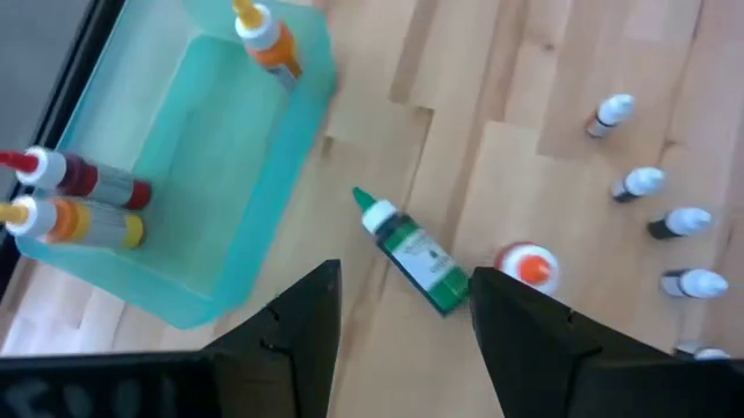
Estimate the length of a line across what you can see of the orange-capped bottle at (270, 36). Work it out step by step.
Physical size ≈ 3.3 cm
Edges: (251, 56), (283, 24)
Size in pixels = √((283 - 251)² + (56 - 24)²) = 45 px
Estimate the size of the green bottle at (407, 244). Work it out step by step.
Physical size ≈ 11.8 cm
Edges: (354, 188), (461, 301)
Size in pixels = √((461 - 354)² + (301 - 188)²) = 156 px
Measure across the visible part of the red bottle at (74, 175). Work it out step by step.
Physical size ≈ 2.9 cm
Edges: (71, 194), (79, 157)
Size in pixels = √((79 - 71)² + (194 - 157)²) = 38 px
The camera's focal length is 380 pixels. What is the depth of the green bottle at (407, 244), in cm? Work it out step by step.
Distance from the camera = focal length × physical size / size in pixels = 380 × 11.8 / 156 = 28.7 cm
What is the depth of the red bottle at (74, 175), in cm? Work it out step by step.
Distance from the camera = focal length × physical size / size in pixels = 380 × 2.9 / 38 = 29.0 cm
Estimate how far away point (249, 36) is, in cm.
25.4
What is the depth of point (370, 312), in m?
0.301
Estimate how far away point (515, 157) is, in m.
0.302
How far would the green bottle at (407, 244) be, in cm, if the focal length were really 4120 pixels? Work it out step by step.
Distance from the camera = focal length × physical size / size in pixels = 4120 × 11.8 / 156 = 311.6 cm
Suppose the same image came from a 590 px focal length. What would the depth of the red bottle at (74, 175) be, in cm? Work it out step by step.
Distance from the camera = focal length × physical size / size in pixels = 590 × 2.9 / 38 = 45.0 cm
